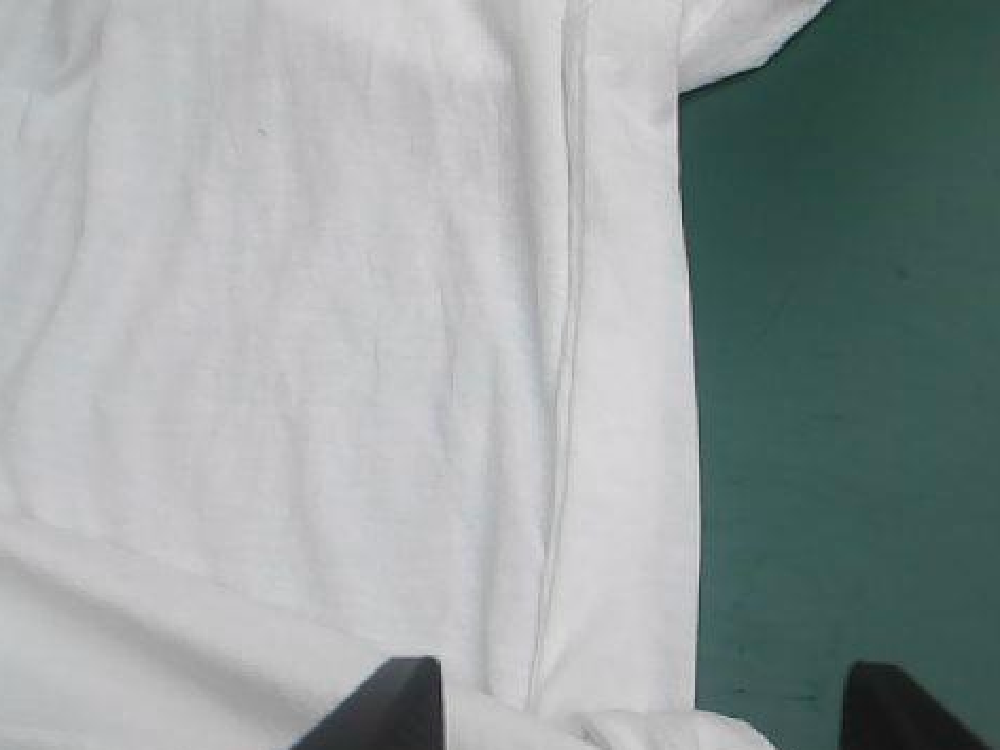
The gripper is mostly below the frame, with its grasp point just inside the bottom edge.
Could you tell me how far to the left or right the T-shirt at (x=295, y=363) is from the fingers? Answer: Something like 11.1 centimetres to the left.
What is the remaining forward travel for the fingers to reach the T-shirt at (x=295, y=363)? Answer: About 22.7 centimetres.
